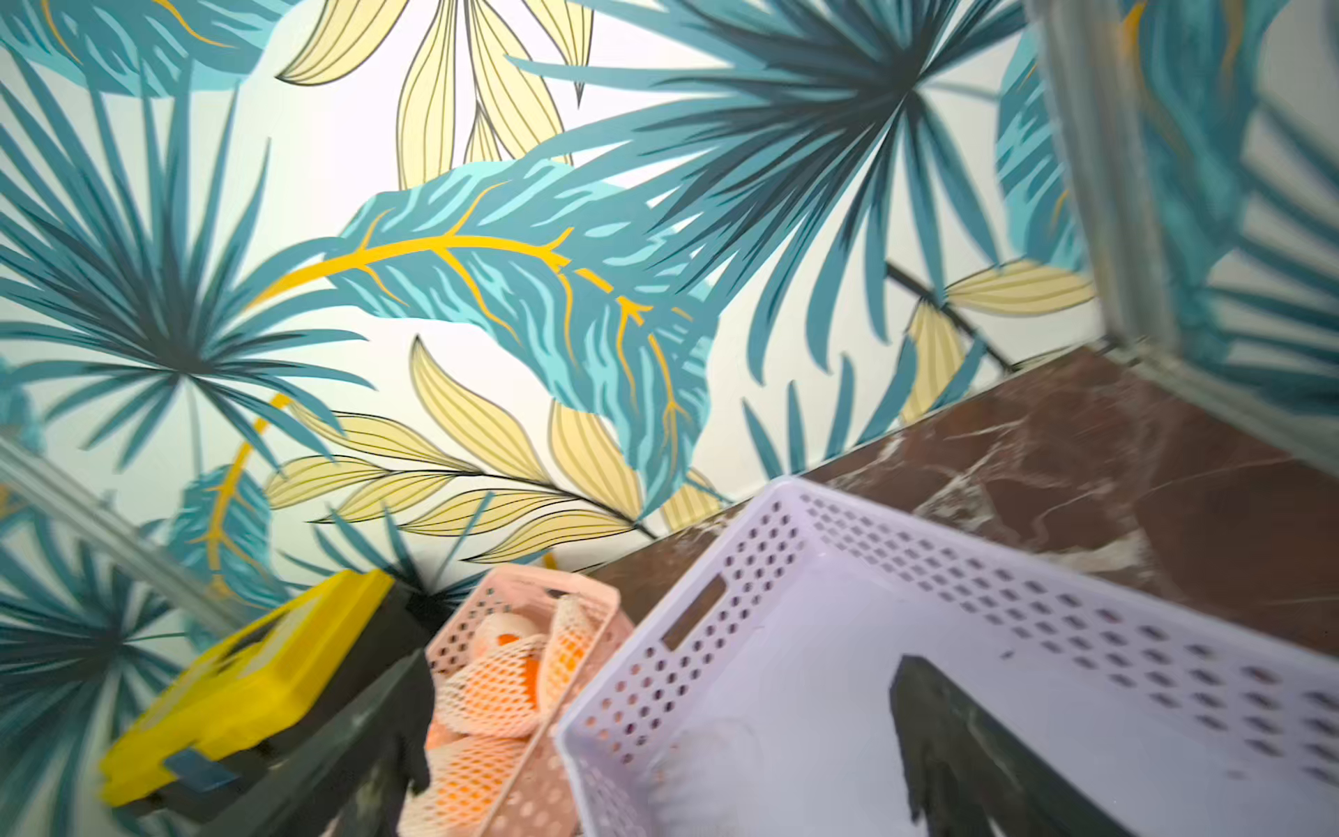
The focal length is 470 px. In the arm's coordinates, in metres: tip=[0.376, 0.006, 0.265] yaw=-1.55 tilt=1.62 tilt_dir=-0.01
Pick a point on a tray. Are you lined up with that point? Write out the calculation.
Tray: pixel (732, 730)
Going straight down, the gripper lands: below the picture
Error right in the picture ≈ -0.090 m
Error up in the picture ≈ 0.166 m
Picture right, in the arm's axes = (cos(yaw), sin(yaw)) = (cos(-1.55), sin(-1.55)) = (0.021, -1.000)
Picture up, in the arm's axes = (-sin(yaw), cos(yaw)) = (1.000, 0.021)
Move = error right · picture right + error up · picture up = -0.090 · (0.021, -1.000) + 0.166 · (1.000, 0.021) = (0.164, 0.093) m
Goal = tip + move = (0.376, 0.006) + (0.164, 0.093) = (0.540, 0.099) m
Distance to move = √(0.164² + 0.093²) = 0.189 m
Lined up (within 0.02 m)? 0.189 ≥ 0.02, so no
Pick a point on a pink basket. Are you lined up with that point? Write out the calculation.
Pink basket: pixel (537, 809)
Going straight down, the gripper lands: below the picture
Error right in the picture ≈ -0.232 m
Error up in the picture ≈ 0.139 m
Picture right, in the arm's axes = (cos(yaw), sin(yaw)) = (cos(-1.55), sin(-1.55)) = (0.021, -1.000)
Picture up, in the arm's axes = (-sin(yaw), cos(yaw)) = (1.000, 0.021)
Move = error right · picture right + error up · picture up = -0.232 · (0.021, -1.000) + 0.139 · (1.000, 0.021) = (0.134, 0.235) m
Goal = tip + move = (0.376, 0.006) + (0.134, 0.235) = (0.510, 0.241) m
Distance to move = √(0.134² + 0.235²) = 0.271 m
Lined up (within 0.02 m)? 0.271 ≥ 0.02, so no
